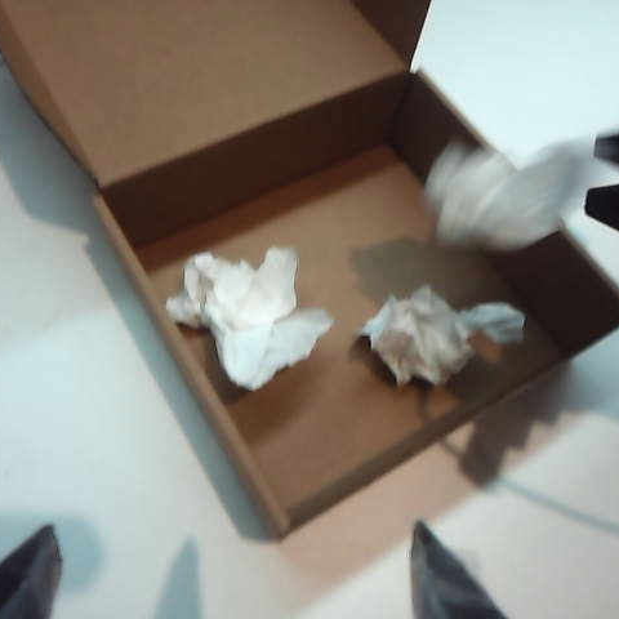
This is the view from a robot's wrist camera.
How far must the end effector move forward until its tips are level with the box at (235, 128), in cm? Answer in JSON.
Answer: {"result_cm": 25.8}
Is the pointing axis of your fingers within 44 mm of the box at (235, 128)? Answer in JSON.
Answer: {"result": true}
